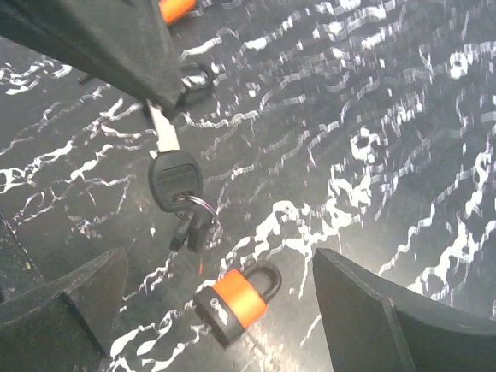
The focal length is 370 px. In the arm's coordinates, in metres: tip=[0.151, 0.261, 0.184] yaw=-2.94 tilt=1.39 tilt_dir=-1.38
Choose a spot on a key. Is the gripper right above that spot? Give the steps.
Key: pixel (174, 172)
Going straight down, the gripper lands at: (208, 333)
Error right in the picture: about -0.012 m
Error up in the picture: about 0.023 m
Picture right, in the arm's axes = (cos(yaw), sin(yaw)) = (cos(-2.94), sin(-2.94)) = (-0.980, -0.200)
Picture up, in the arm's axes = (-sin(yaw), cos(yaw)) = (0.200, -0.980)
Move = error right * picture right + error up * picture up = -0.012 * (-0.980, -0.200) + 0.023 * (0.200, -0.980) = (0.016, -0.020) m
New position = tip + move = (0.151, 0.261) + (0.016, -0.020) = (0.167, 0.241) m
Length of the move = sqrt(0.016^2 + (-0.020)^2) = 0.026 m
Lined up (within 0.02 m)? 0.026 >= 0.02, so no
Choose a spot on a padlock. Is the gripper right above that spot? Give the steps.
Padlock: pixel (230, 304)
Going straight down, the gripper lands at: (208, 333)
Error right in the picture: about 0.017 m
Error up in the picture: about 0.017 m
Picture right, in the arm's axes = (cos(yaw), sin(yaw)) = (cos(-2.94), sin(-2.94)) = (-0.980, -0.200)
Picture up, in the arm's axes = (-sin(yaw), cos(yaw)) = (0.200, -0.980)
Move = error right * picture right + error up * picture up = 0.017 * (-0.980, -0.200) + 0.017 * (0.200, -0.980) = (-0.013, -0.020) m
New position = tip + move = (0.151, 0.261) + (-0.013, -0.020) = (0.138, 0.241) m
Length of the move = sqrt((-0.013)^2 + (-0.020)^2) = 0.024 m
Lined up (within 0.02 m)? 0.024 >= 0.02, so no
